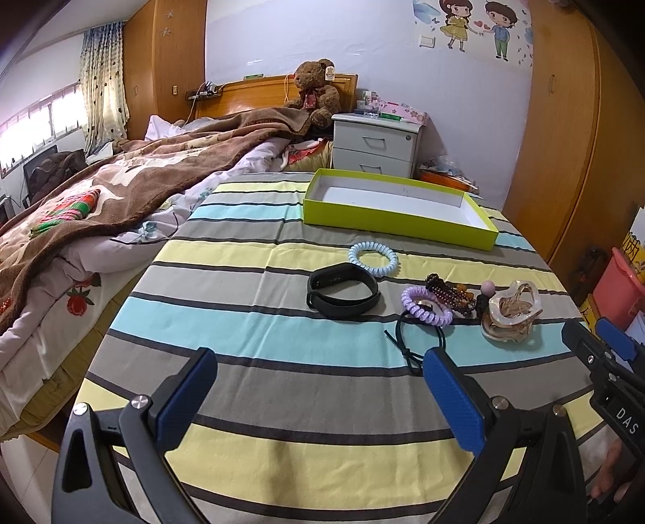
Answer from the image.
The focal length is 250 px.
Point (368,382) nearer to the lens than point (348,233)?
(1) Yes (2) No
1
Point (227,148) nearer to the lens than point (302,292)?
(1) No (2) Yes
1
Point (469,154) nearer to the lens than point (152,323)?
(1) No (2) Yes
1
How far apart, point to point, are point (450,178) and point (368,382)?
(1) 631 mm (2) 144 mm (3) 1324 mm (4) 301 mm
3
Could you tell me how far apart point (227,148) and point (469,154) really are?
(1) 2756 mm (2) 1316 mm (3) 629 mm (4) 5768 mm
2
What's the depth of point (450,178) in this frame?
(1) 4072 mm (2) 1126 mm (3) 592 mm (4) 2141 mm
2
